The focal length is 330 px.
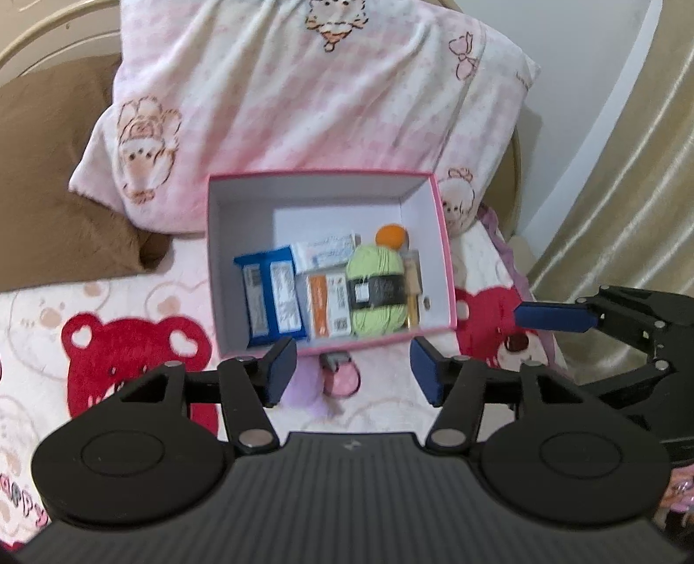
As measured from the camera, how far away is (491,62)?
39.7 cm

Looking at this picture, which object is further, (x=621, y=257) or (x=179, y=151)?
(x=621, y=257)

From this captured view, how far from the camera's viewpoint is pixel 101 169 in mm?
323

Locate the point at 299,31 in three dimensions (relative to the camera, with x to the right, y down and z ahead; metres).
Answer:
(-0.057, -0.296, 0.309)

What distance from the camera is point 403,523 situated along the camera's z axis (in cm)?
4.2

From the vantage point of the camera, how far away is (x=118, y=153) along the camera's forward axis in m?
0.32

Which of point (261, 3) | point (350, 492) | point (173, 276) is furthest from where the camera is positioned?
point (173, 276)

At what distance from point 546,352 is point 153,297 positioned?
0.64 meters

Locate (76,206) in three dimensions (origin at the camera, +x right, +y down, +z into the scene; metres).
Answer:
(-0.374, -0.104, 0.337)

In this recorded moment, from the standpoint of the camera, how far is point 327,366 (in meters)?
0.43

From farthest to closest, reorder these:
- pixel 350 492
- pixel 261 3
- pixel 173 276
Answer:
1. pixel 173 276
2. pixel 261 3
3. pixel 350 492

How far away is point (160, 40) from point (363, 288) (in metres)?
0.41

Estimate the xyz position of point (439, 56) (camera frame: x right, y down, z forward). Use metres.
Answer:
(0.129, -0.318, 0.378)

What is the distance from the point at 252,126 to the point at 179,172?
0.11 meters

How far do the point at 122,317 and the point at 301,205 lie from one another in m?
0.30

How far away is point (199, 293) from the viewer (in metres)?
0.43

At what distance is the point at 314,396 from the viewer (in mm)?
381

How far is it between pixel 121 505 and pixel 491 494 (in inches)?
2.59

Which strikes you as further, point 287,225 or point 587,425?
point 287,225

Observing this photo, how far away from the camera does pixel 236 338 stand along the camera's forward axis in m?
0.42

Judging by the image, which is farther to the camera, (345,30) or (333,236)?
(333,236)

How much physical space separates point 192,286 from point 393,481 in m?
0.45

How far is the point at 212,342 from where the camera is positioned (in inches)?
16.09
